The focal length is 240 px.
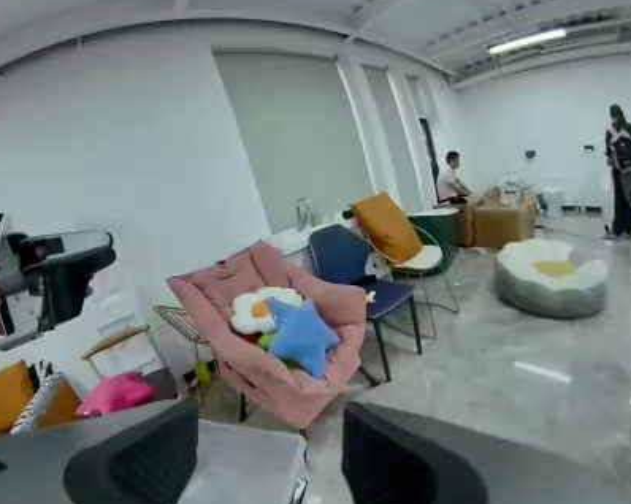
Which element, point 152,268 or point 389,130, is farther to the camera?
point 389,130

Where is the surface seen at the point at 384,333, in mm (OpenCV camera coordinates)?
(496, 557, 1625)

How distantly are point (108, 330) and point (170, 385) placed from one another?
50.0 cm

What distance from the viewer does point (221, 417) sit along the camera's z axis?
1.104 metres

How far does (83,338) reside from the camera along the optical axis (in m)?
1.011

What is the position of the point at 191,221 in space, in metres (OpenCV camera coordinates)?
(-0.819, -0.226, 1.469)

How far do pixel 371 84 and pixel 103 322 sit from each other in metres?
3.611

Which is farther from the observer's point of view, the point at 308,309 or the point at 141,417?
the point at 308,309

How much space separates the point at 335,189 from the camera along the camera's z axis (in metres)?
2.426

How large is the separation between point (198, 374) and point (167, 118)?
181.2 cm

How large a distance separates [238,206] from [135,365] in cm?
126.4

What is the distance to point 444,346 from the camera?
134.6 cm

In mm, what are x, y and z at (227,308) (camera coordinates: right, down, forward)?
(-423, 270, 1083)

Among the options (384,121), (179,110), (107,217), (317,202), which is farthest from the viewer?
(384,121)

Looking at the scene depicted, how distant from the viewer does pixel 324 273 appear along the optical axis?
1.356 meters

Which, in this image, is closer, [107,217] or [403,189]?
[107,217]

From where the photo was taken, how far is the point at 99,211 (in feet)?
3.597

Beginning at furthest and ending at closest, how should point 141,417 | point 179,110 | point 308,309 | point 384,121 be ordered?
point 384,121 → point 179,110 → point 308,309 → point 141,417

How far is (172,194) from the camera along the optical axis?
1386 millimetres

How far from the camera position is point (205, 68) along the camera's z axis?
4.930ft

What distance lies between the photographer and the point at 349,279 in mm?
1488

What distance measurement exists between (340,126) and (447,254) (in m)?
1.709

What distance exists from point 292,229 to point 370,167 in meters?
1.395
